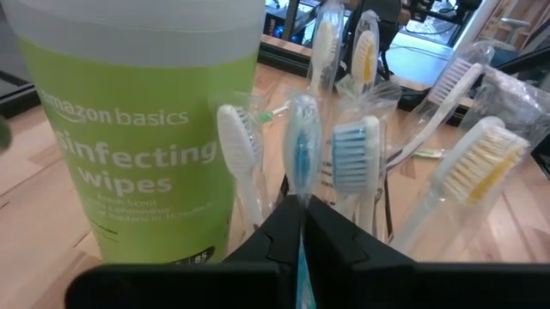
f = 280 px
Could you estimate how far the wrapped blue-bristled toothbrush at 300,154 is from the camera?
The wrapped blue-bristled toothbrush at 300,154 lies at roughly 10.0 cm from the camera.
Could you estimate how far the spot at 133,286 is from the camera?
The spot at 133,286 lies at roughly 3.5 cm from the camera.
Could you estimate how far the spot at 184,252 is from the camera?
The spot at 184,252 lies at roughly 18.4 cm from the camera.
